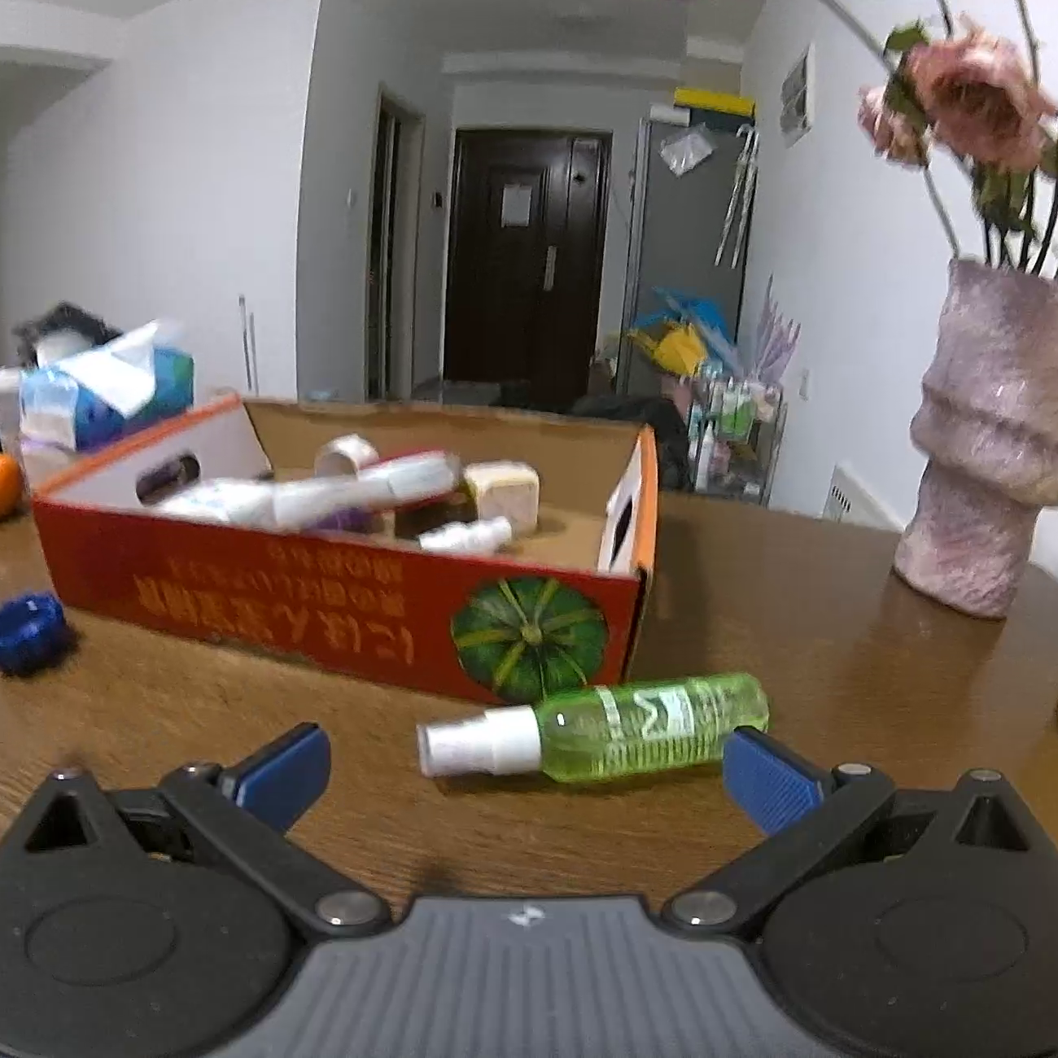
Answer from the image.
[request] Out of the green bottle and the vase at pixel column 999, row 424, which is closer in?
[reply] green bottle
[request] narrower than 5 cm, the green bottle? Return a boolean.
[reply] True
